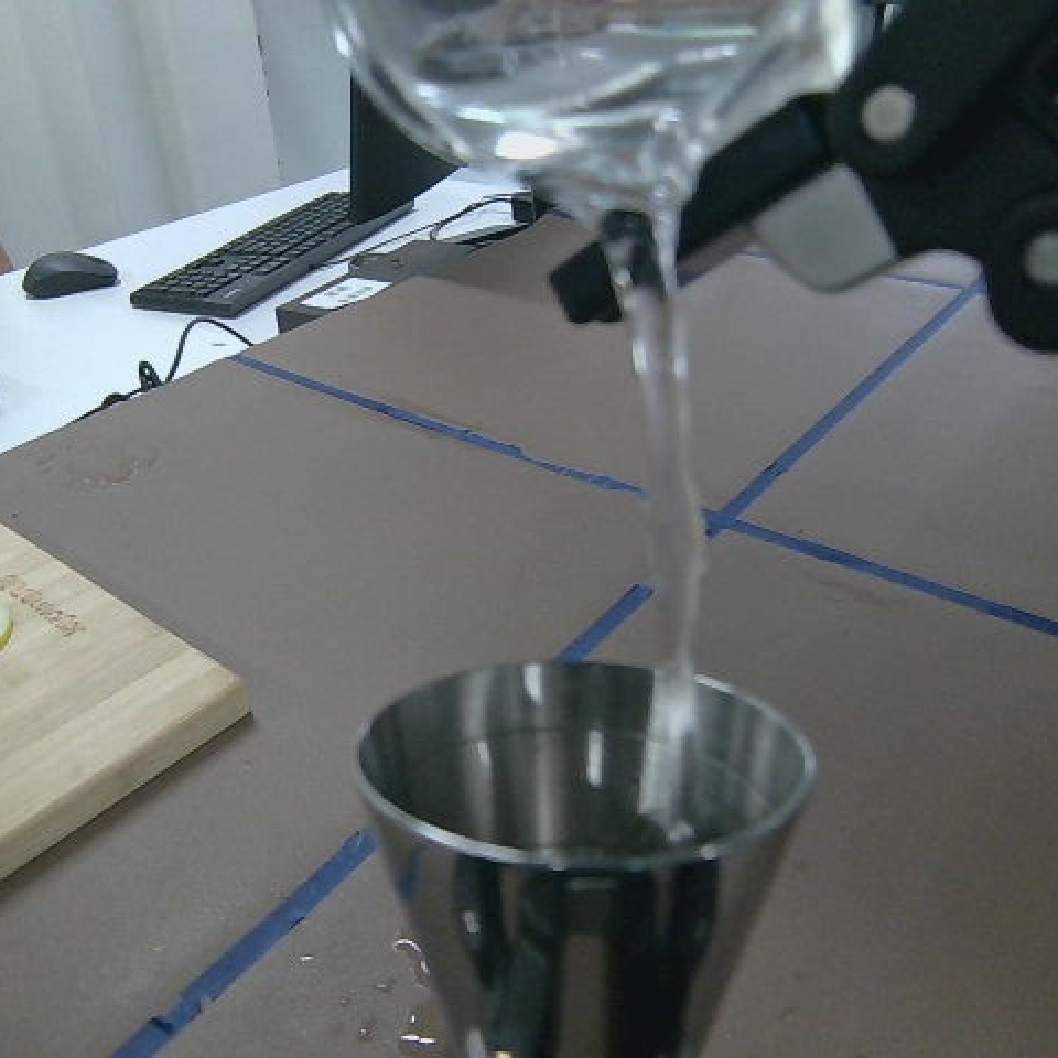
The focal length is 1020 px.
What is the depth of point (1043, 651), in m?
0.426
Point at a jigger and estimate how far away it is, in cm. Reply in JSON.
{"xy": [578, 924], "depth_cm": 14.7}
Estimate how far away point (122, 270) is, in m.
1.275
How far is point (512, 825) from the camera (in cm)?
18.0
